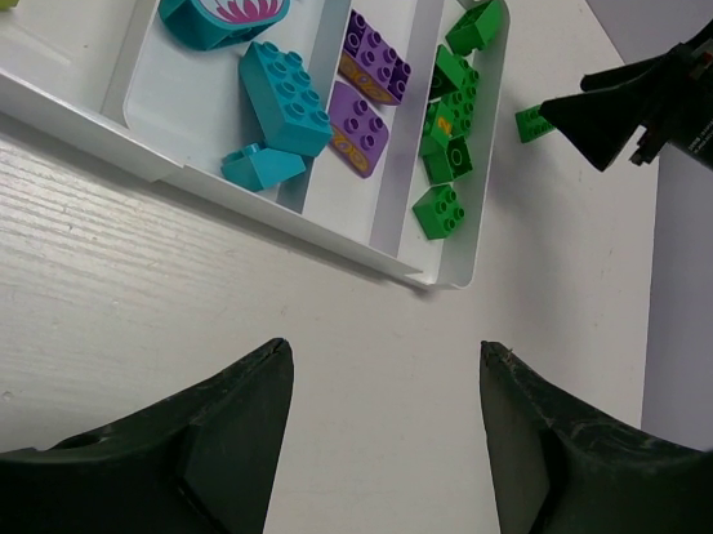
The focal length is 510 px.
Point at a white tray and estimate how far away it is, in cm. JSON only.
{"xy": [96, 74], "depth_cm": 24.0}
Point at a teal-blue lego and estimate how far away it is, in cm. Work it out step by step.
Location: (293, 119)
Endpoints: (264, 44), (307, 155)
Size in the image = sqrt((307 - 264)**2 + (155 - 44)**2) = 119 px
Physical size ~ 6.5 cm
Depth = focal length * physical size / size in the image = 510 * 6.5 / 119 = 27.9 cm
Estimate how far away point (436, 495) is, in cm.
41.9
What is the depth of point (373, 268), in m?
0.37
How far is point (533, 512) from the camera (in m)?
0.09
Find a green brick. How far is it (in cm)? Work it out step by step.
Location: (440, 212)
Endpoints: (428, 191), (451, 233)
Size in the image = sqrt((451 - 428)**2 + (233 - 191)**2) = 48 px
Physical size ~ 3.8 cm
Depth = focal length * physical size / size in the image = 510 * 3.8 / 48 = 40.4 cm
